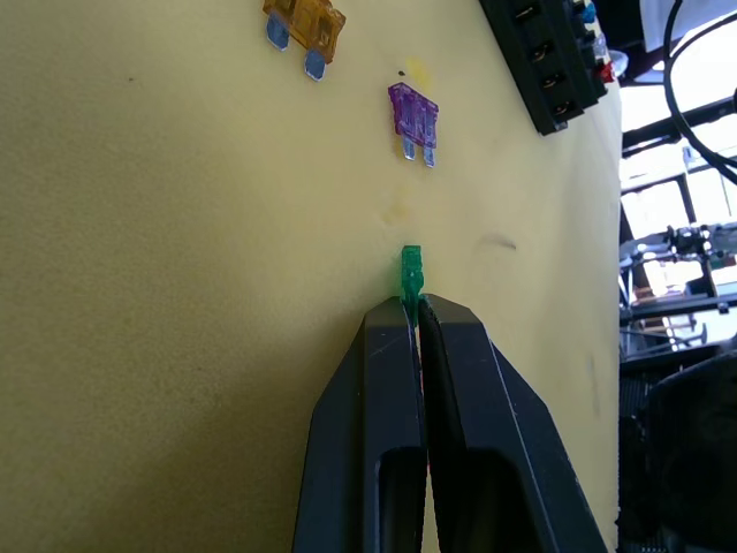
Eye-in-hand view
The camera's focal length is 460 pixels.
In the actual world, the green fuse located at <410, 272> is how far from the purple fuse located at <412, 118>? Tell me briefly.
Roughly 4.6 cm.
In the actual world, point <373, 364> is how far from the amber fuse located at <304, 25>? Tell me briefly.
Roughly 7.4 cm.
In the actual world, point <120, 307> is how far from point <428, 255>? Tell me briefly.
Roughly 7.6 cm.
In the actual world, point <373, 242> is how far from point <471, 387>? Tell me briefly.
Roughly 4.4 cm.
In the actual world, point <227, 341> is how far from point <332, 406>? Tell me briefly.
Roughly 1.9 cm.
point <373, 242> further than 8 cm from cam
Yes.
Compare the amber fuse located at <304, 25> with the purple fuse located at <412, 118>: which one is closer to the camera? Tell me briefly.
The amber fuse.
